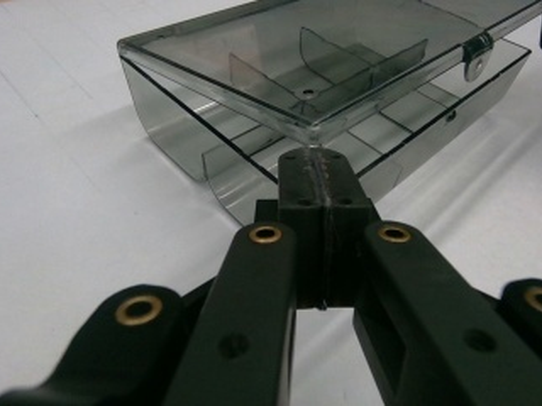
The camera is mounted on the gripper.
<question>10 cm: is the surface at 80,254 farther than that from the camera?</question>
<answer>Yes.</answer>
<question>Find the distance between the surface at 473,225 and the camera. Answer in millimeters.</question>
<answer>The depth is 172 mm.</answer>
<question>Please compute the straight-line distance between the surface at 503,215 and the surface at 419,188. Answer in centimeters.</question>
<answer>Looks like 4.3 cm.</answer>
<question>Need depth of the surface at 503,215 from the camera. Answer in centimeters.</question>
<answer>Close to 17.7 cm.</answer>
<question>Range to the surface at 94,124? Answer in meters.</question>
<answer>That's 0.205 m.</answer>
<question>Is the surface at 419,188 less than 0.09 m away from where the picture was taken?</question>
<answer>No.</answer>
